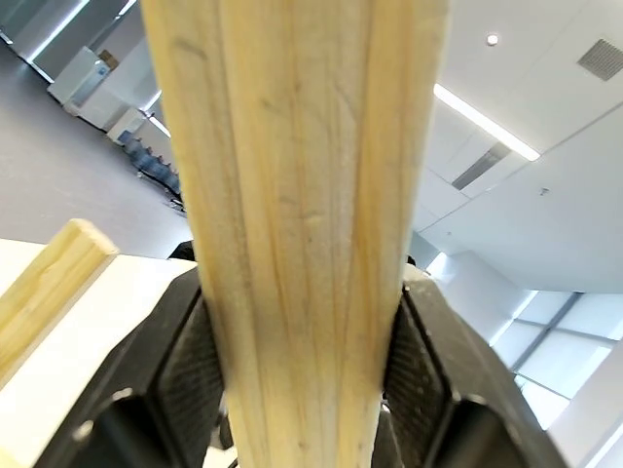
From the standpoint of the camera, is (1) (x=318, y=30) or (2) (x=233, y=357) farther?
(2) (x=233, y=357)

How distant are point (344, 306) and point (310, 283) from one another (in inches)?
0.40

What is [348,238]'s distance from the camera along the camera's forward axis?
0.207 ft

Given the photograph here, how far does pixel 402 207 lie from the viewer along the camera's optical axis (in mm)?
61

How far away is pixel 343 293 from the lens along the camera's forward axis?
0.067m

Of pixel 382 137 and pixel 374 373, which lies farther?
pixel 374 373

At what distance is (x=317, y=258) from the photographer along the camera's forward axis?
0.212 ft

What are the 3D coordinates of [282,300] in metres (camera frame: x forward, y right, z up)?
(0.068, -0.007, -0.012)

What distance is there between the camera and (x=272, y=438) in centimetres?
8.8

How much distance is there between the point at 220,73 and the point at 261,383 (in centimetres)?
7.2

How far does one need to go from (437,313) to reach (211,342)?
52mm

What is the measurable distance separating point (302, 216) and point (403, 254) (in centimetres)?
2.4

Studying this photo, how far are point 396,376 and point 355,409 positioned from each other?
0.019 metres

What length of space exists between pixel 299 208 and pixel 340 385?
4.9 centimetres

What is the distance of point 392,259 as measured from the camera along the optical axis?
6.2 centimetres

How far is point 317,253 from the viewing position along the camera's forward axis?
0.064 metres

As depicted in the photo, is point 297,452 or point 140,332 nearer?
point 140,332

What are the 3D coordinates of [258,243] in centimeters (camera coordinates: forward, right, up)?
(6.3, -1.1, 0.1)

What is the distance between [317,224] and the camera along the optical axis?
0.062 m

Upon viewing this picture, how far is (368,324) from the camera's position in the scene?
70 mm

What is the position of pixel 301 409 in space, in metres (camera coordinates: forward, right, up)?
(0.080, -0.003, -0.043)
